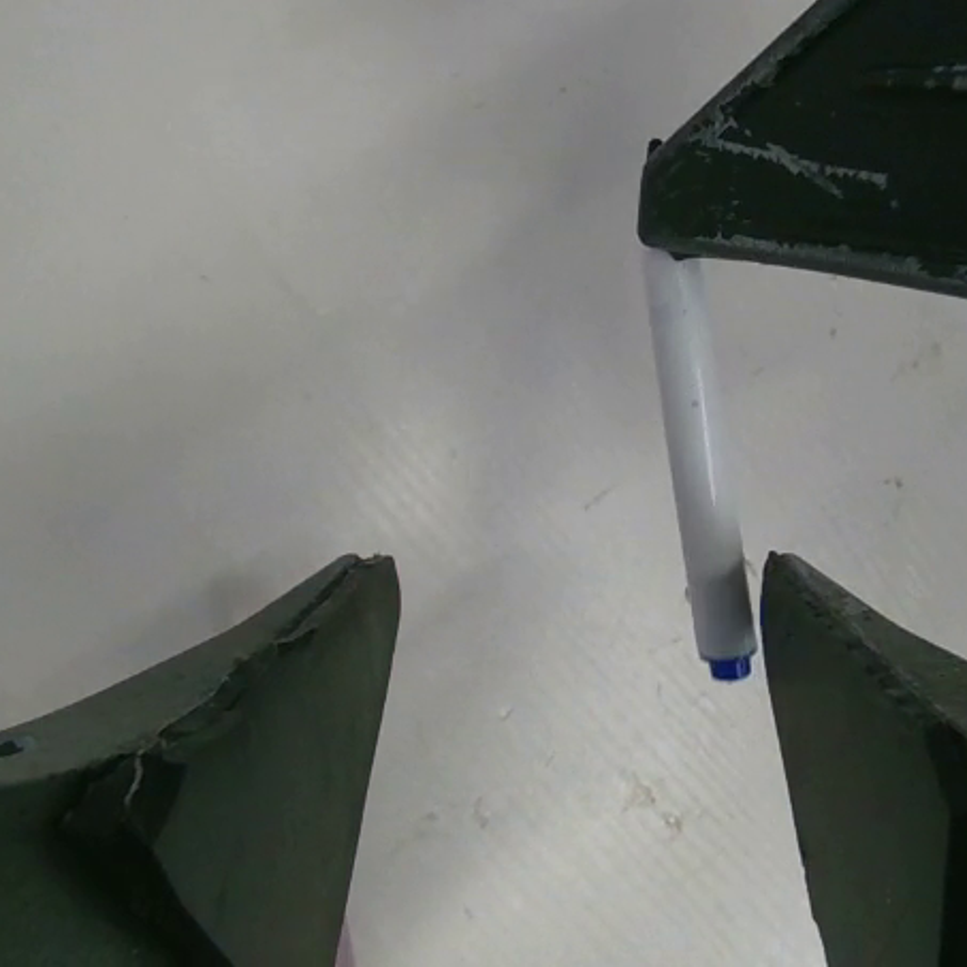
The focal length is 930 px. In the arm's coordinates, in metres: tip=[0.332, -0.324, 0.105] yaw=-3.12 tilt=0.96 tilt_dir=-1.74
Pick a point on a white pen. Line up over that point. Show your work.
White pen: at (675, 274)
Spot straight below the gripper: (486, 556)
Error right in the picture ≈ 0.012 m
Error up in the picture ≈ 0.047 m
Picture right, in the arm's axes = (cos(yaw), sin(yaw)) = (cos(-3.12), sin(-3.12)) = (-1.000, -0.022)
Picture up, in the arm's axes = (-sin(yaw), cos(yaw)) = (0.022, -1.000)
Move = error right × picture right + error up × picture up = 0.012 × (-1.000, -0.022) + 0.047 × (0.022, -1.000) = (-0.011, -0.047) m
Goal = tip + move = (0.332, -0.324) + (-0.011, -0.047) = (0.321, -0.371) m
Length of the move = √((-0.011)² + (-0.047)²) = 0.048 m
Lined up before the move (within 0.02 m)? 0.048 ≥ 0.02, so no
